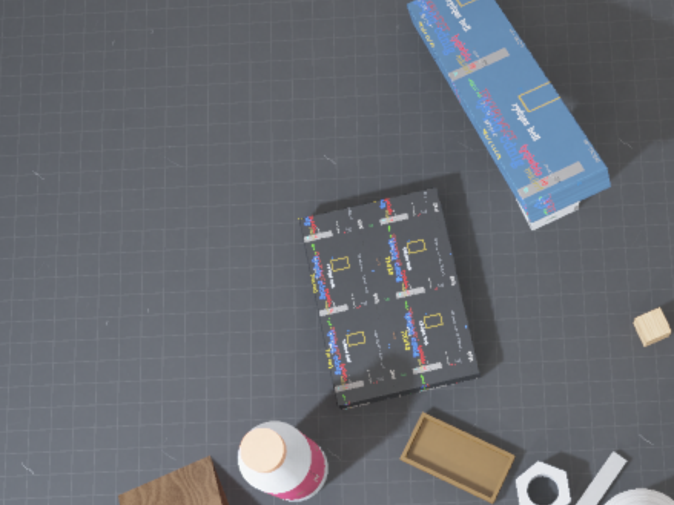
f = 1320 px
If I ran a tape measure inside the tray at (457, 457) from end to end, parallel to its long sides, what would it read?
7.4 centimetres
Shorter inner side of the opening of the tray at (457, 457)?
3.5 centimetres
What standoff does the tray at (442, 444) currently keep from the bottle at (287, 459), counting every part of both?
5.8 centimetres
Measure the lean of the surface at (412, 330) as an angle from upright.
90°
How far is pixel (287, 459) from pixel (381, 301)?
17.2 centimetres
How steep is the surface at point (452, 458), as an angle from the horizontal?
0°
